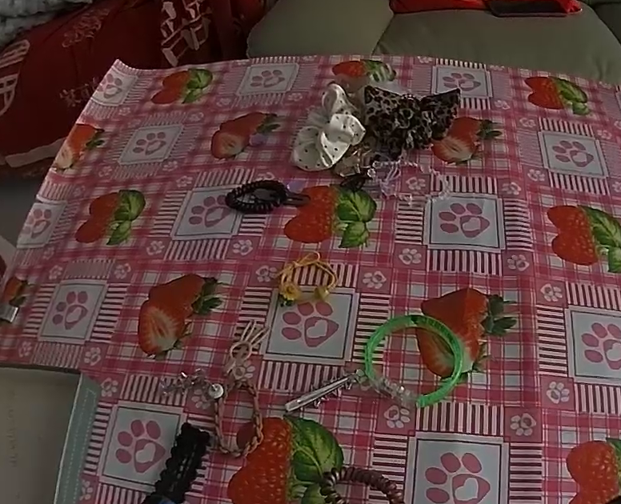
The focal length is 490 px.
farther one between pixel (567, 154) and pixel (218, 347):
pixel (567, 154)
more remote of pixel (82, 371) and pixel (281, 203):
pixel (281, 203)
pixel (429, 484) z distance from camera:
0.308 m
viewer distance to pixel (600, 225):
0.425 m
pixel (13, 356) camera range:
0.443 m
